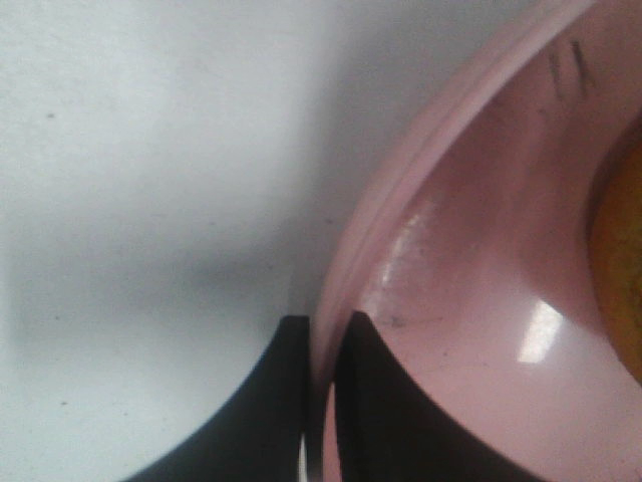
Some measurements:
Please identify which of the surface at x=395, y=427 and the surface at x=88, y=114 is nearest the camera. The surface at x=395, y=427 is closer to the camera.
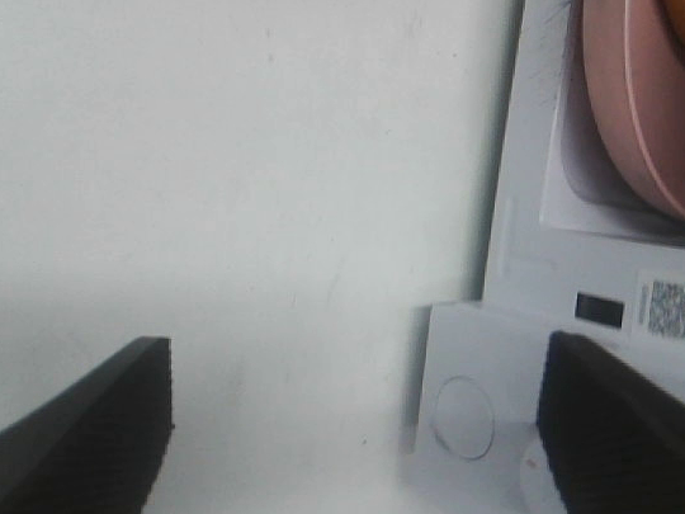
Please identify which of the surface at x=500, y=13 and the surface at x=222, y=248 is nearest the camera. The surface at x=222, y=248 is closer to the camera.
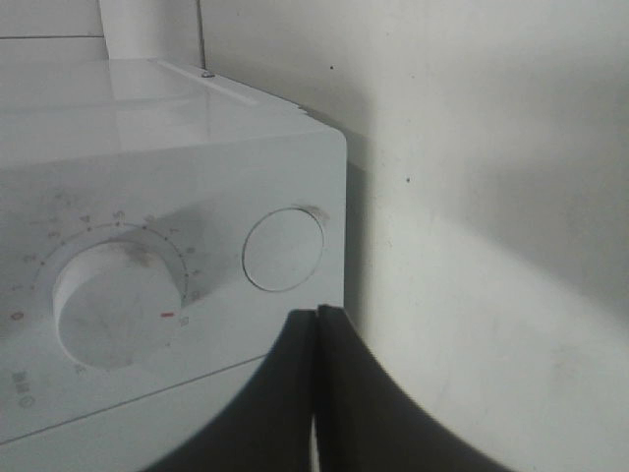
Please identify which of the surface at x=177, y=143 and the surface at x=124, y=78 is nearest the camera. The surface at x=177, y=143 is closer to the camera.
